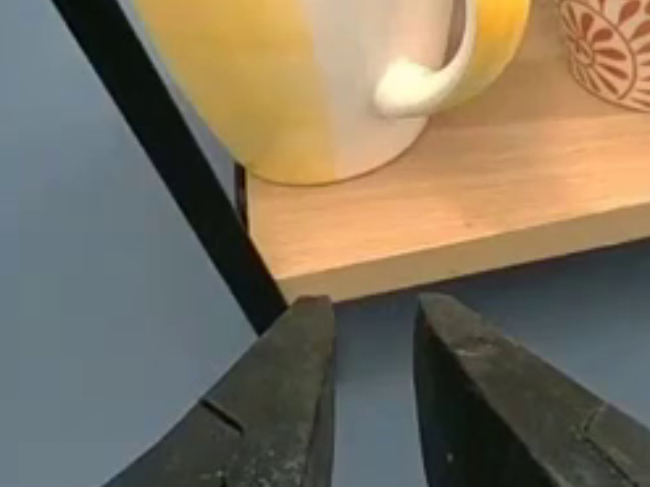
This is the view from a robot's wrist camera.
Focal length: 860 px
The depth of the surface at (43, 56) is 41.6 centimetres.
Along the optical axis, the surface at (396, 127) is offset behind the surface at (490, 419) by 14.8 centimetres.
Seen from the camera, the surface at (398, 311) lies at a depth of 24.9 centimetres.
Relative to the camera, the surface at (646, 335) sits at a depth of 22.8 centimetres.
